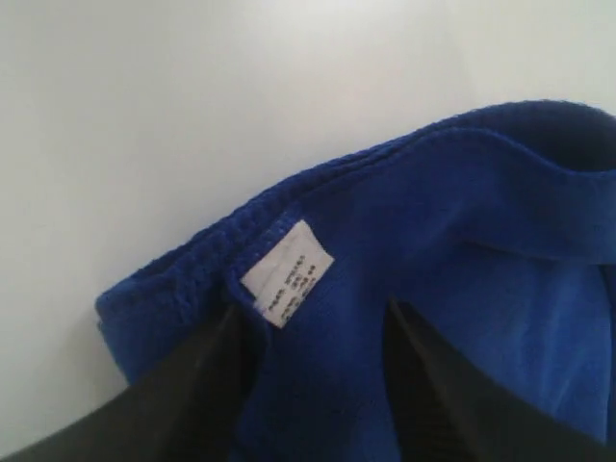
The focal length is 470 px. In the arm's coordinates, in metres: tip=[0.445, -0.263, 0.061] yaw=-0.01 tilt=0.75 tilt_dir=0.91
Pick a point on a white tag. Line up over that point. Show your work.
White tag: pixel (288, 273)
Spot straight below the gripper: (285, 333)
Error right in the picture ≈ -0.001 m
Error up in the picture ≈ 0.017 m
Picture right, in the arm's axes = (cos(yaw), sin(yaw)) = (cos(-0.01), sin(-0.01)) = (1.000, -0.010)
Picture up, in the arm's axes = (-sin(yaw), cos(yaw)) = (0.010, 1.000)
Move = error right × picture right + error up × picture up = -0.001 × (1.000, -0.010) + 0.017 × (0.010, 1.000) = (-0.001, 0.017) m
Target = tip + move = (0.445, -0.263) + (-0.001, 0.017) = (0.444, -0.246) m
Length of the move = √((-0.001)² + 0.017²) = 0.017 m
Lined up before the move (within 0.02 m)? 0.017 < 0.02, so yes
